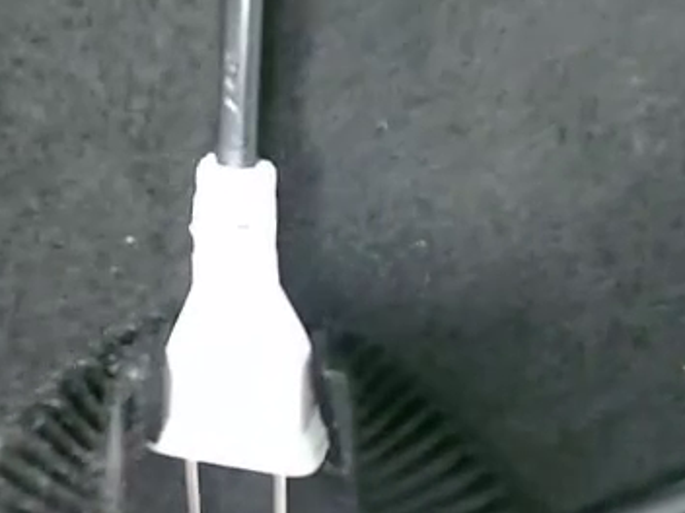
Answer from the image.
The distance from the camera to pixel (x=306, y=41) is 4 inches.
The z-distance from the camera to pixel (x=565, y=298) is 5 inches.
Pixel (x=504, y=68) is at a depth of 4 inches.
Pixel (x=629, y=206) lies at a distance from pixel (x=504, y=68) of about 1 inch.
